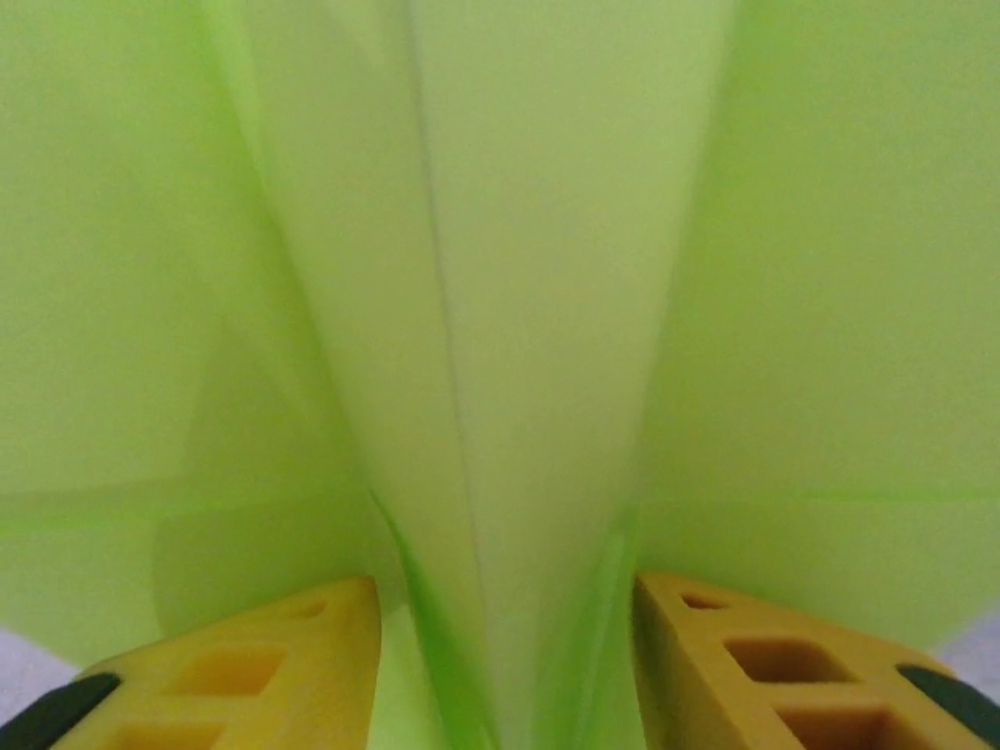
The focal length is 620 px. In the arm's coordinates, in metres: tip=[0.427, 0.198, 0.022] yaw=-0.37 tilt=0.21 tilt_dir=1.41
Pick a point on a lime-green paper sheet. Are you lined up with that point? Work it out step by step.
Lime-green paper sheet: pixel (485, 305)
Spot straight below the gripper: (502, 608)
Offset right in the image: about -0.001 m
Offset up in the image: about 0.048 m
Image right, in the arm's axes = (cos(yaw), sin(yaw)) = (cos(-0.37), sin(-0.37)) = (0.932, -0.362)
Image up, in the arm's axes = (-sin(yaw), cos(yaw)) = (0.362, 0.932)
Move = offset right * image right + offset up * image up = -0.001 * (0.932, -0.362) + 0.048 * (0.362, 0.932) = (0.016, 0.045) m
New position = tip + move = (0.427, 0.198) + (0.016, 0.045) = (0.443, 0.243) m
Length of the move = sqrt(0.016^2 + 0.045^2) = 0.048 m
Lined up (within 0.02 m)? 0.048 >= 0.02, so no
